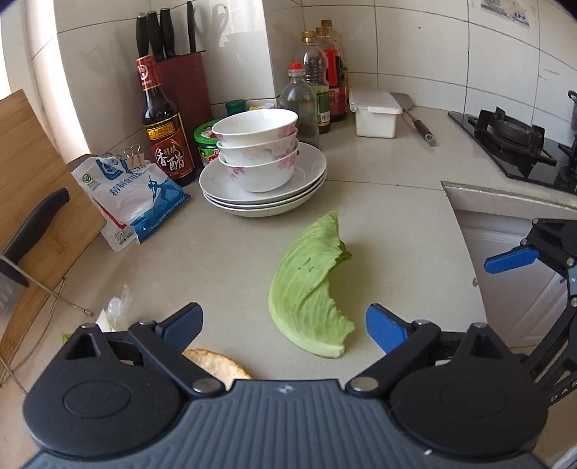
What's the range from the camera to the point at (x=181, y=404)? Report lengths in inches. Reply in plain English.
Answer:
The photo places the point at (x=181, y=404) at a depth of 2.0in.
Let me know the depth of the point at (x=326, y=301). Report lengths in inches. Reply in plain English.
Answer:
The distance from the camera to the point at (x=326, y=301) is 7.8in.
Roughly how far is the point at (x=89, y=182) from the point at (x=288, y=132) in the actual scene? Report lengths in inches. Reply in plain English.
Answer:
The distance of the point at (x=89, y=182) from the point at (x=288, y=132) is about 11.3in.
Figure out whether the point at (x=288, y=132) or the point at (x=189, y=131) is nearer the camera. Reply in plain English.
Answer:
Between the point at (x=189, y=131) and the point at (x=288, y=132), the one more in the foreground is the point at (x=288, y=132).
closest to cam between the point at (x=89, y=182) and the point at (x=491, y=260)? Reply in plain English.
Answer:
Of the point at (x=89, y=182) and the point at (x=491, y=260), the camera is closer to the point at (x=491, y=260).
Length of the straight line joining the point at (x=181, y=404) and the point at (x=491, y=260)? Report lengths in inches. Reply in plain English.
Answer:
In the real scene, the point at (x=181, y=404) and the point at (x=491, y=260) are separated by 10.2in, point to point.
What depth would a depth sensor at the camera report for the point at (x=452, y=340)? Report lengths in inches. Reply in plain English.
Answer:
The point at (x=452, y=340) appears at a camera distance of 3.1in.
